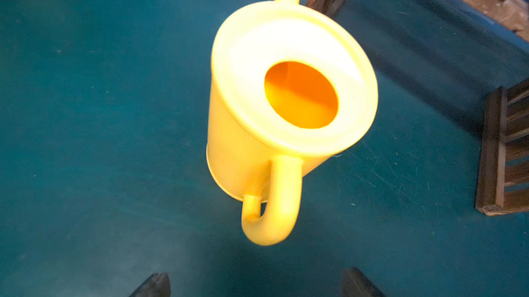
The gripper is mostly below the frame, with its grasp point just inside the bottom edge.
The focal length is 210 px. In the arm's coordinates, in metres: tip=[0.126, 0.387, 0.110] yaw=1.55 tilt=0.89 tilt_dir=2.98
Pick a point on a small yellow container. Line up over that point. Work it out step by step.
Small yellow container: at (260, 141)
Where the gripper would land: (231, 280)
Gap right in the image ≈ 0.001 m
Gap up in the image ≈ 0.064 m
Image right, in the arm's axes = (cos(yaw), sin(yaw)) = (cos(1.55), sin(1.55)) = (0.021, 1.000)
Image up, in the arm's axes = (-sin(yaw), cos(yaw)) = (-1.000, 0.021)
Move = gap right × image right + gap up × image up = 0.001 × (0.021, 1.000) + 0.064 × (-1.000, 0.021) = (-0.064, 0.002) m
New position = tip + move = (0.126, 0.387) + (-0.064, 0.002) = (0.062, 0.389) m
Distance to move = √((-0.064)² + 0.002²) = 0.064 m
Lined up before moving (within 0.02 m)? 0.064 ≥ 0.02, so no
